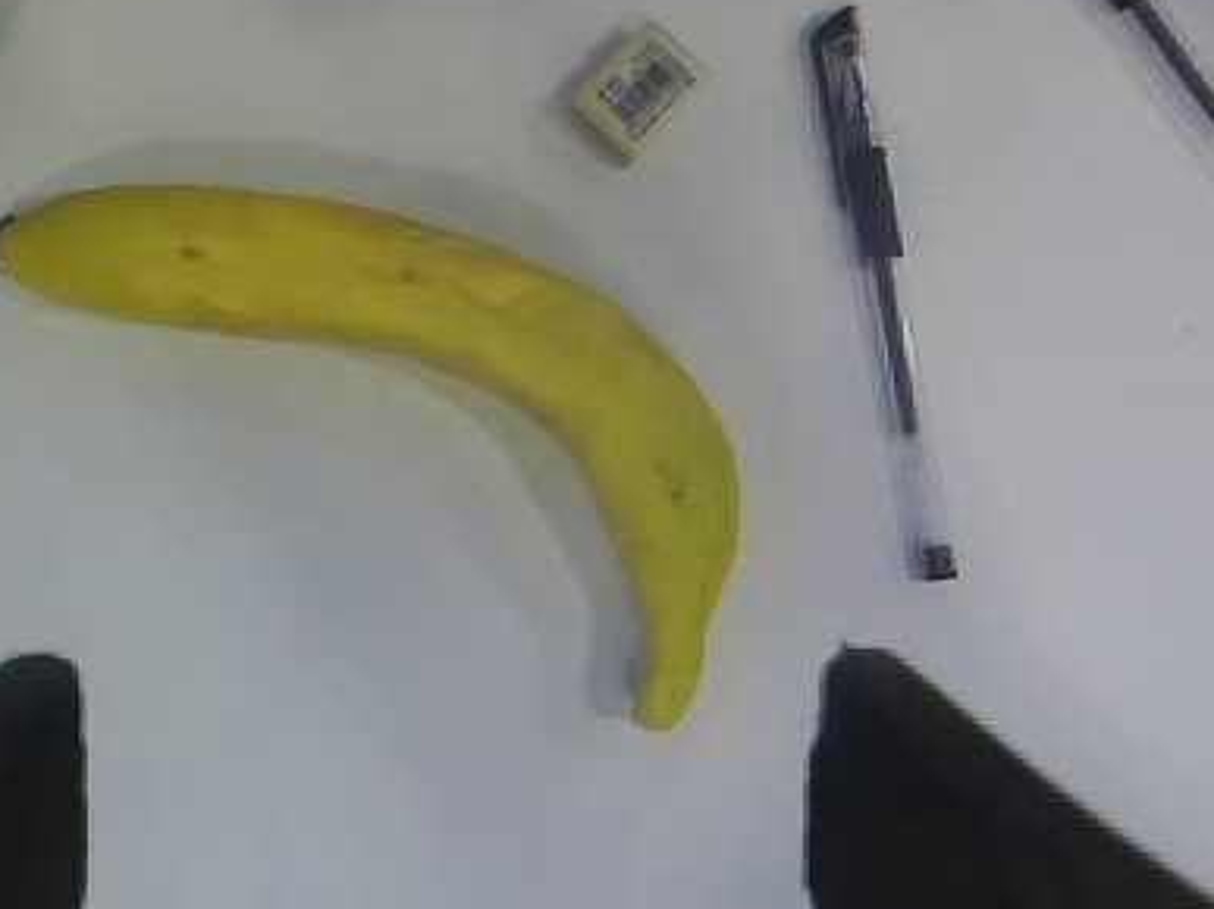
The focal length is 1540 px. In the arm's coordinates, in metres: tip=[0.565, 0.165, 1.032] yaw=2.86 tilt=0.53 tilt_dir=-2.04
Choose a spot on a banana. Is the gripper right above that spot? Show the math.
Banana: at (421, 330)
Spot straight below the gripper: (323, 649)
Error right in the picture ~ 0.020 m
Error up in the picture ~ 0.072 m
Picture right, in the arm's axes = (cos(yaw), sin(yaw)) = (cos(2.86), sin(2.86)) = (-0.961, 0.278)
Picture up, in the arm's axes = (-sin(yaw), cos(yaw)) = (-0.278, -0.961)
Move = error right * picture right + error up * picture up = 0.020 * (-0.961, 0.278) + 0.072 * (-0.278, -0.961) = (-0.039, -0.064) m
New position = tip + move = (0.565, 0.165) + (-0.039, -0.064) = (0.526, 0.101) m
Length of the move = sqrt((-0.039)**2 + (-0.064)**2) = 0.075 m
Lined up (within 0.02 m)? 0.075 >= 0.02, so no
